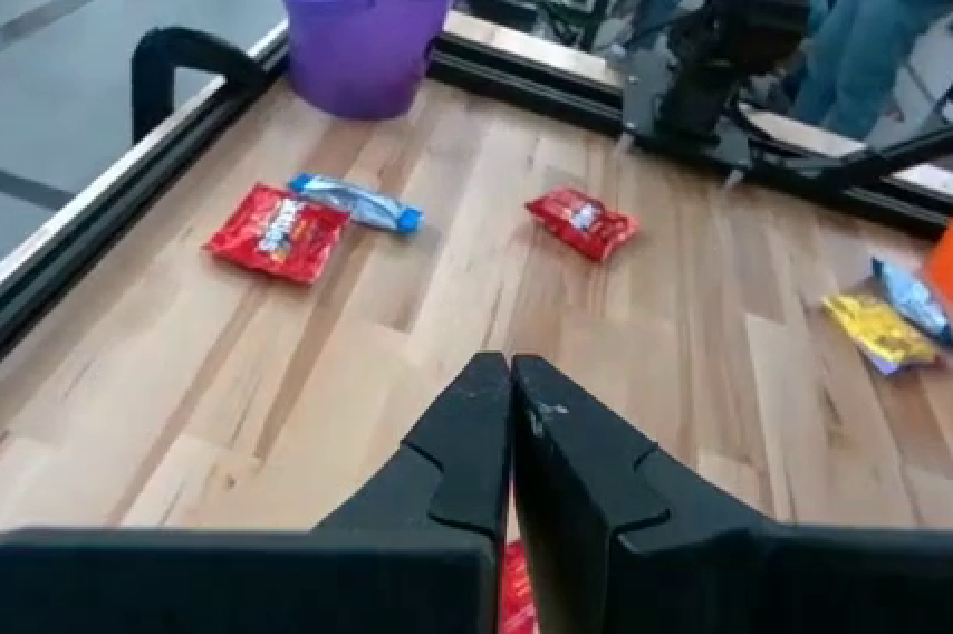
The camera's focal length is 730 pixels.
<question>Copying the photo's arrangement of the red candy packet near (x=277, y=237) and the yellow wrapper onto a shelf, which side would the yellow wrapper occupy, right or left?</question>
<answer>right</answer>
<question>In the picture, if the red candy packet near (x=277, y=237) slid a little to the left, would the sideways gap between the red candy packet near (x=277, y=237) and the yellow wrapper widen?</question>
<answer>yes</answer>
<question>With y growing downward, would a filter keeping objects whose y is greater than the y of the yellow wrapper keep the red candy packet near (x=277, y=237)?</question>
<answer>no</answer>
